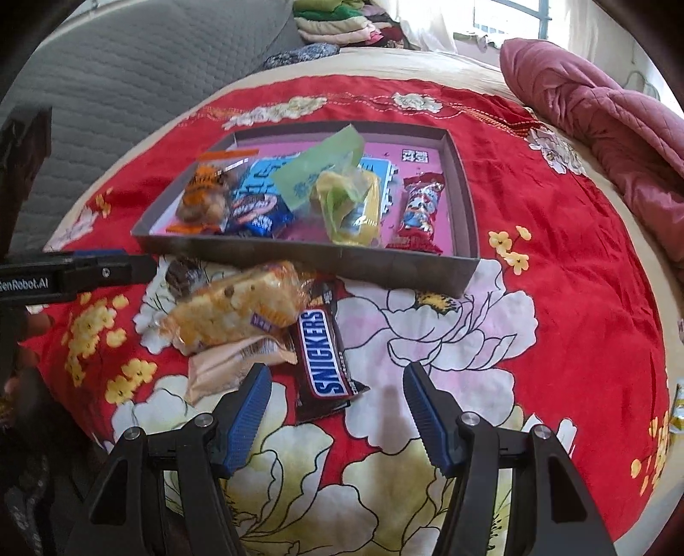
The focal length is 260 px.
When you look at this picture and think about how far things are from the camera, which would you say is nearer, point column 414, row 313 or point column 204, row 110?
point column 414, row 313
Given point column 470, row 372 and point column 337, row 174, return the one closer to the camera.
point column 470, row 372
By what amount is point column 128, row 179 deeper than point column 141, row 407? Report lengths in centimetres. No need to be exact. Leave out the unit.
17
What's the length of the vector from point column 128, row 179 to point column 470, row 372? Report lengths in centimetres. No need to be exact. Leave out the unit.
51
Where along the depth axis is point column 403, row 152, counting from the camera? Report lengths in centimetres. No need to be exact. Leave out the unit.
27
